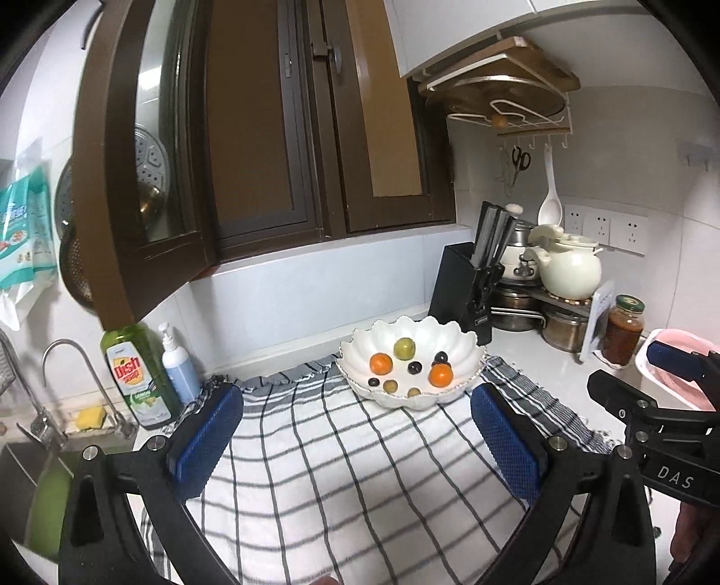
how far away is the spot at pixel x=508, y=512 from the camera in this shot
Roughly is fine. 23 cm
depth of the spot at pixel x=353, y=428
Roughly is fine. 43 cm
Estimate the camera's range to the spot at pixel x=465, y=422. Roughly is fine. 40 cm
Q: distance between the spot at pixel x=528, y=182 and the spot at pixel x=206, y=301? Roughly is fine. 82 cm
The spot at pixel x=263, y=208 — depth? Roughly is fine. 65 cm
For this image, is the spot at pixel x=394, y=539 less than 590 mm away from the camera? Yep
